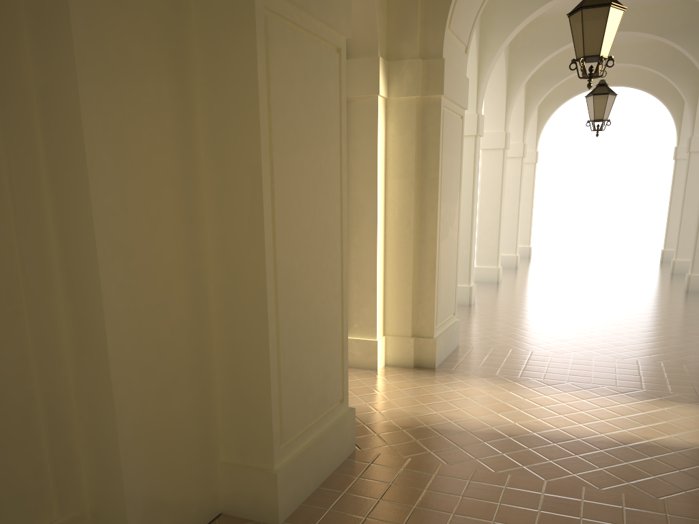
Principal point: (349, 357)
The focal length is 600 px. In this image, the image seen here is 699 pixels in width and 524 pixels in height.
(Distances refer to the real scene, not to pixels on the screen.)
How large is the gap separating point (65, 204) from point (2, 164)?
1.10ft

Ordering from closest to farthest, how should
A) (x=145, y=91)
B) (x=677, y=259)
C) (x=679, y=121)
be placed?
(x=145, y=91) < (x=677, y=259) < (x=679, y=121)

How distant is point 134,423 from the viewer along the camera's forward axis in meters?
3.60

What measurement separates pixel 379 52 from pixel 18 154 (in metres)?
5.48

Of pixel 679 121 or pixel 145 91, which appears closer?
pixel 145 91

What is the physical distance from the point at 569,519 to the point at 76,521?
3400mm

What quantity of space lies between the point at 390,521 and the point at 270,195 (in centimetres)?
248

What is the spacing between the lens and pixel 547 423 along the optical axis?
6.36 meters

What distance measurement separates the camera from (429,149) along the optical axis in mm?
7769

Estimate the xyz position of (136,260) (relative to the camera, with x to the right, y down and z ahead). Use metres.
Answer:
(-1.24, -0.57, 3.49)

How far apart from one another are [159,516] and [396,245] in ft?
17.4

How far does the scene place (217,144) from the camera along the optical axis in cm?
389

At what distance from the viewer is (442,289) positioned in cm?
857

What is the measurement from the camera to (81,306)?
334 centimetres

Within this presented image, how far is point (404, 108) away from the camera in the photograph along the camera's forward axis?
25.1 ft

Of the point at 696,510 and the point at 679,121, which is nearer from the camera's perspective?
the point at 696,510

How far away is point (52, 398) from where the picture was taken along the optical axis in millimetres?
3395

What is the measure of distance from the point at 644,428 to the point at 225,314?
452 centimetres

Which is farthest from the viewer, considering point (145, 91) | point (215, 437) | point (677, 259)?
point (677, 259)

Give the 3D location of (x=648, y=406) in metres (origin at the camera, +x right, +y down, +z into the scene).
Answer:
(3.42, 0.56, 6.85)

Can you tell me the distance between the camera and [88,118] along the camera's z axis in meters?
3.07

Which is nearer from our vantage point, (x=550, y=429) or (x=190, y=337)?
(x=190, y=337)

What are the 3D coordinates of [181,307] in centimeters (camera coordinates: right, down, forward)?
(-110, -33, 391)
